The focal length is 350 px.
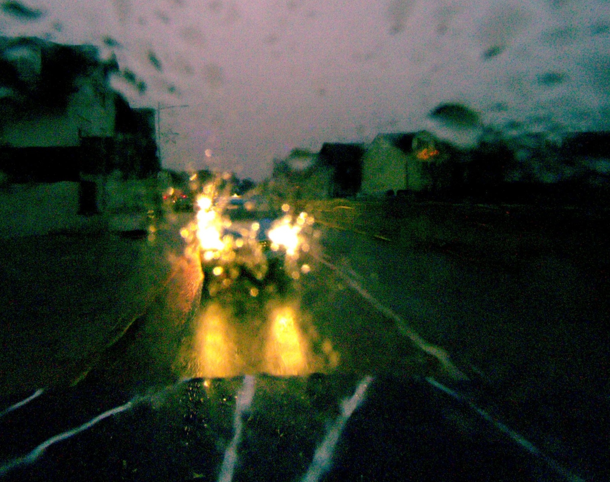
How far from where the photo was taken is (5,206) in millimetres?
11898

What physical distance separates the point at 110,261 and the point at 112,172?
5341 millimetres

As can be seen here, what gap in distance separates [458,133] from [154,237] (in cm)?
3597

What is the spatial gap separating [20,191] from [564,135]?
59610 mm

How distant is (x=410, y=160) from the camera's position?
45.1m

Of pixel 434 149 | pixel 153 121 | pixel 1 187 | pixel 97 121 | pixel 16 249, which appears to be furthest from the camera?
pixel 434 149

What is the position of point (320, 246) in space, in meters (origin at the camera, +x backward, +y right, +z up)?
(-11.42, 0.44, -0.15)

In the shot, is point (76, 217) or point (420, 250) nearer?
point (420, 250)

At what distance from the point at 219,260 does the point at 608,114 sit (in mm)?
18920

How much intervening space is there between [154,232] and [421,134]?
3853cm

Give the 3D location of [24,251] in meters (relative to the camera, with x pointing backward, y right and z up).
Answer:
(-9.42, -8.32, -0.36)

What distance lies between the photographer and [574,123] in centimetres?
1754

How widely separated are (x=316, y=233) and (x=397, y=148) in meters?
34.9

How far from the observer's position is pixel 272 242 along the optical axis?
660 cm

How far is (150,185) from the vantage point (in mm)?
32700

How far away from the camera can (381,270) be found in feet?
26.1

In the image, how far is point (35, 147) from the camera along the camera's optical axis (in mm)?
14505

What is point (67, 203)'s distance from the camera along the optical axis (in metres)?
12.6

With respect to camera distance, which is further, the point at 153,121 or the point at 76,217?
the point at 153,121

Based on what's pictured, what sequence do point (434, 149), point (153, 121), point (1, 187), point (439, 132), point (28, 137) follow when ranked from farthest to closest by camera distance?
point (439, 132)
point (434, 149)
point (153, 121)
point (28, 137)
point (1, 187)

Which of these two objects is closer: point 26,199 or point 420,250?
point 420,250

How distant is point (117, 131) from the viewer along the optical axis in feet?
74.3

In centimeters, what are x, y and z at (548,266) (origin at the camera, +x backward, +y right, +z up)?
(-757, 452, -43)
